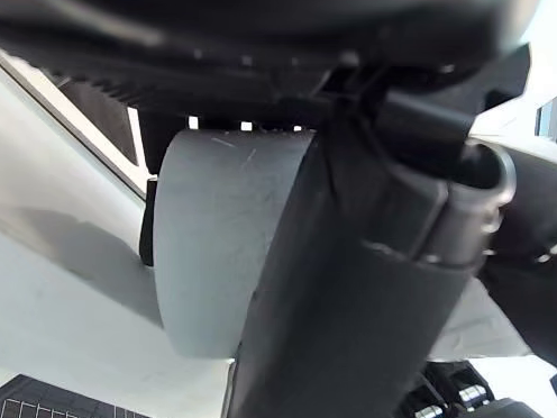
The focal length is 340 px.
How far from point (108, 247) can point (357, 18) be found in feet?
0.365

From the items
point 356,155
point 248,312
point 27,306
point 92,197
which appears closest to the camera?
point 356,155

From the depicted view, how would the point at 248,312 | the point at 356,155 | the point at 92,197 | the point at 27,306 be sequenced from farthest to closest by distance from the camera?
the point at 92,197 → the point at 27,306 → the point at 248,312 → the point at 356,155

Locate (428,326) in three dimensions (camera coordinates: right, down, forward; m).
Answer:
(0.026, 0.021, 0.060)

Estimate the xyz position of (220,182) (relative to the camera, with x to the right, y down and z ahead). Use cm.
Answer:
(-1.5, -0.7, 8.7)

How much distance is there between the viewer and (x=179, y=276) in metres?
0.086

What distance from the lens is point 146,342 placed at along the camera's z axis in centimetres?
11.6

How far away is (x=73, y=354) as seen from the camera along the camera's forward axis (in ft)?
0.375

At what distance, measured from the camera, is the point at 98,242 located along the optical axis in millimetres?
118

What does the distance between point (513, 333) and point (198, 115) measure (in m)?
0.102

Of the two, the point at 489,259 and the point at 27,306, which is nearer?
the point at 489,259

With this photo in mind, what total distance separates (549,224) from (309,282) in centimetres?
4.8

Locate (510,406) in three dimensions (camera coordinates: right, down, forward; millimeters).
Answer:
(83, 71, 122)

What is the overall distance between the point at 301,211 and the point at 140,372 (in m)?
0.097

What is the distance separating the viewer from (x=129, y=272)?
123mm

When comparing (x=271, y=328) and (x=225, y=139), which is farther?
(x=225, y=139)

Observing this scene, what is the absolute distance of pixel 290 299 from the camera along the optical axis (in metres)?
0.065

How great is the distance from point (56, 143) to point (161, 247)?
91 millimetres

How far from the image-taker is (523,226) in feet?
0.217

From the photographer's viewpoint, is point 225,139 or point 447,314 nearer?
point 447,314

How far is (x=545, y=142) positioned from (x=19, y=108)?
17.6 centimetres

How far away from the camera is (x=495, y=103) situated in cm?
6.0

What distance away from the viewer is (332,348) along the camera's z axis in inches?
2.47
